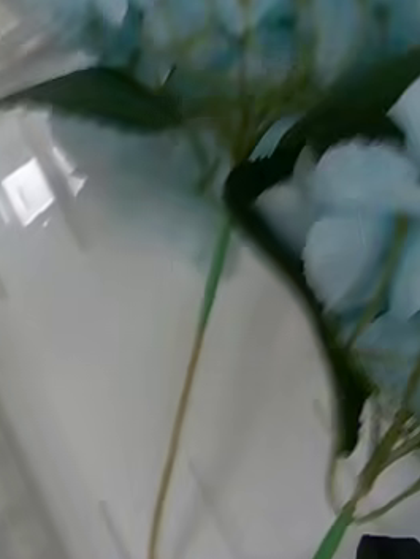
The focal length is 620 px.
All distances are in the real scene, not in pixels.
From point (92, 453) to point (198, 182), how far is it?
0.433 feet

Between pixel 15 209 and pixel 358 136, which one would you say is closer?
pixel 358 136

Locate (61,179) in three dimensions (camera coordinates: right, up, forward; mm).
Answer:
(-70, 47, 287)

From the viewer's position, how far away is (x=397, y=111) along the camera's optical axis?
158mm

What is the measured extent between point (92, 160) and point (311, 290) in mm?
145

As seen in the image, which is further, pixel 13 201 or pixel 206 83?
pixel 13 201

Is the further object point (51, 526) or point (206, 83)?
point (51, 526)

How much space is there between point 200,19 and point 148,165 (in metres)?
0.091

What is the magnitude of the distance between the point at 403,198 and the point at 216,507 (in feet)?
0.557

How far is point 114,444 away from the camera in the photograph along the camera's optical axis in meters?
0.283

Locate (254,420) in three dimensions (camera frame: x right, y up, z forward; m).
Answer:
(0.019, -0.060, 0.270)

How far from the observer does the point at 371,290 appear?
0.175m

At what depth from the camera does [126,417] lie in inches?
11.09

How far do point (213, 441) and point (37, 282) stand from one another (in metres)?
0.109

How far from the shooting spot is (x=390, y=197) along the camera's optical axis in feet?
0.534

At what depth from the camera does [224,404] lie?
27.2 cm

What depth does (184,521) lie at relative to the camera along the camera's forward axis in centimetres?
27.6

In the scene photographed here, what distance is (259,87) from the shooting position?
7.92 inches

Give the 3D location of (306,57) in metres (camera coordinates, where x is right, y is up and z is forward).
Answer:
(0.030, 0.069, 0.191)

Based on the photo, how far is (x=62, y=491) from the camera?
0.941 ft

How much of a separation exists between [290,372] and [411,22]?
143 mm
